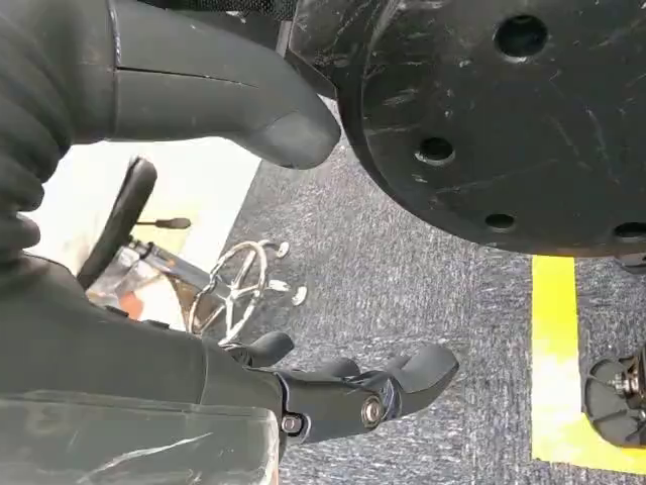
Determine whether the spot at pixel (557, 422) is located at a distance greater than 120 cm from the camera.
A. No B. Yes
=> A
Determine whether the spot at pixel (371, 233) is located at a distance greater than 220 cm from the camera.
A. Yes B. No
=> B
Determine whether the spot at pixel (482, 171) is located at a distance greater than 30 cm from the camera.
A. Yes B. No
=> B
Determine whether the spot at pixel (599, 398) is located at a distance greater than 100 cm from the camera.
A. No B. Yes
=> A
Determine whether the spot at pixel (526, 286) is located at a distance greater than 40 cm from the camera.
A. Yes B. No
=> A
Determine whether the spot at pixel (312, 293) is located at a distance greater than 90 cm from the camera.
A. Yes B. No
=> A
